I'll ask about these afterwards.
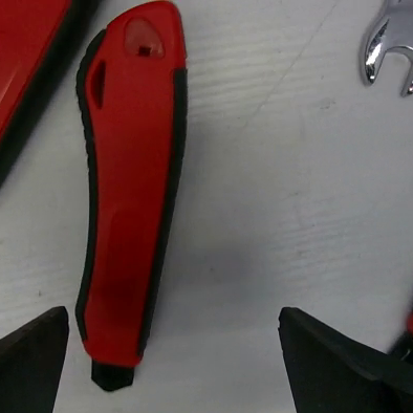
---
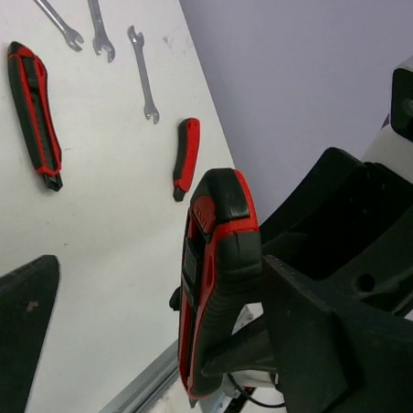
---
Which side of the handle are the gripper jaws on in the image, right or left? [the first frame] Right
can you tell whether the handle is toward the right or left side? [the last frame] Left
